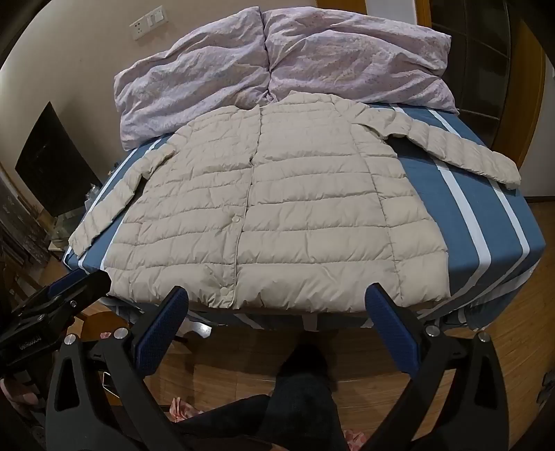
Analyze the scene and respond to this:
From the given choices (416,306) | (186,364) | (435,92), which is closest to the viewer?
(416,306)

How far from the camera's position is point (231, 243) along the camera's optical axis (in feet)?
0.855

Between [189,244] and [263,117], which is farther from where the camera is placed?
[263,117]

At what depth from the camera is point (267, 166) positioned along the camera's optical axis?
0.348m

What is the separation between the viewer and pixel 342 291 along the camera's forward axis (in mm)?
202

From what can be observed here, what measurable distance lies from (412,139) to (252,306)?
374 millimetres

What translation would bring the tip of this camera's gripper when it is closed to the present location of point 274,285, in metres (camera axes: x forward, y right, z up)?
(0.092, -0.003, -0.027)

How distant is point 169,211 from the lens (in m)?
0.328

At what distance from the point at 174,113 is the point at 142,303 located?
621 mm

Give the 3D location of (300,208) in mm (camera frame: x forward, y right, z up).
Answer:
(276, 31, 22)

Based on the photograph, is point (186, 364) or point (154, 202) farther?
point (186, 364)

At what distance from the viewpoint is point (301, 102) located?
499mm

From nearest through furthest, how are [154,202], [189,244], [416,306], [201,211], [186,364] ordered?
1. [416,306]
2. [189,244]
3. [201,211]
4. [154,202]
5. [186,364]

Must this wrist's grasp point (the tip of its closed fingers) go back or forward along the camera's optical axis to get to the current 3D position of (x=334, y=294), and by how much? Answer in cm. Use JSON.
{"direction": "forward", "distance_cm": 7.5}

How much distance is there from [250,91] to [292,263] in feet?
1.822

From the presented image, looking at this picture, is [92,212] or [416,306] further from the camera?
[92,212]

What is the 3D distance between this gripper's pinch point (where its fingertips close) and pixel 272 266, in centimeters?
10.5

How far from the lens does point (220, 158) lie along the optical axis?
1.290 feet

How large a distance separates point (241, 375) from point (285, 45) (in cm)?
123.1

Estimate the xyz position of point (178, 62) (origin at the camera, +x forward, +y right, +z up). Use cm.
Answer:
(48.8, -31.6, 52.6)

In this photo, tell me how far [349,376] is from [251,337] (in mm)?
475

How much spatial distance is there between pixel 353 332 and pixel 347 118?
0.817 meters

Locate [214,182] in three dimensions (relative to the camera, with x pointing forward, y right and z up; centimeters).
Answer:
(34.7, -10.5, 7.3)

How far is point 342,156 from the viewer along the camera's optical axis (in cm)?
32.4

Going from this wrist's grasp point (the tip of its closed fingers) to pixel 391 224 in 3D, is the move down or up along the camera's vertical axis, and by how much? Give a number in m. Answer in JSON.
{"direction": "up", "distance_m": 0.038}

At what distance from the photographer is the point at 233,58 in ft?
1.587

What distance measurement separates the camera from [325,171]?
30.9 cm
